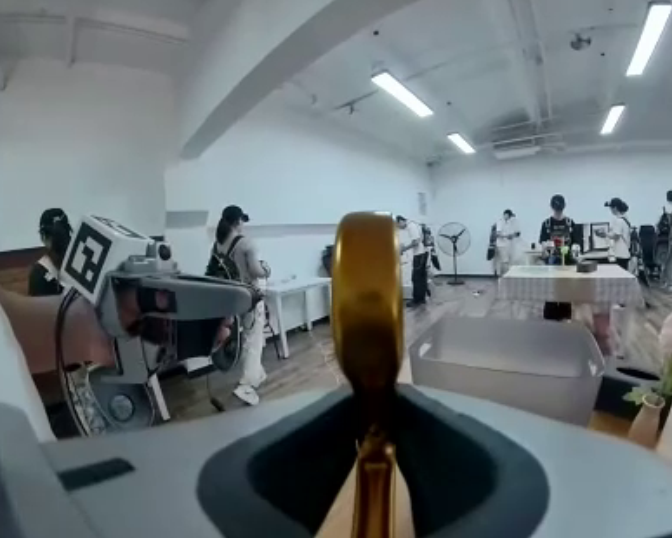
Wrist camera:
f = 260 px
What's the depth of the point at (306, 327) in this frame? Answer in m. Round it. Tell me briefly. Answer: Roughly 3.7m.
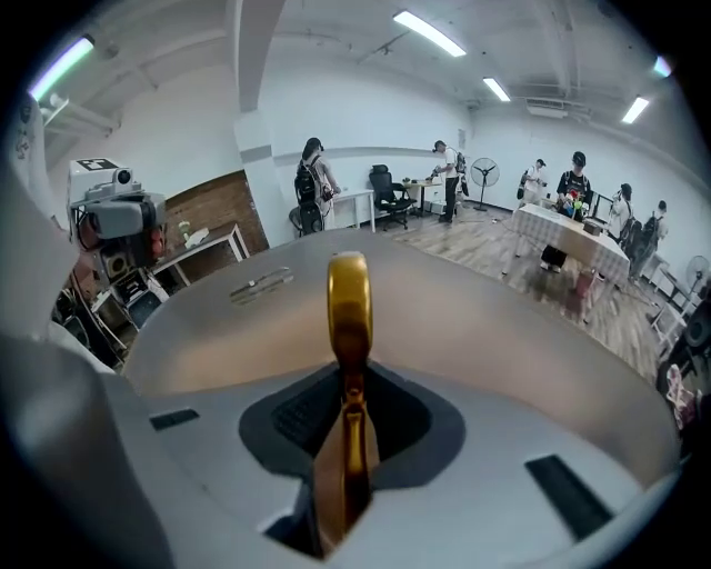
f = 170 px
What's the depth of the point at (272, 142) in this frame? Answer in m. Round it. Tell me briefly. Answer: Roughly 1.8m.
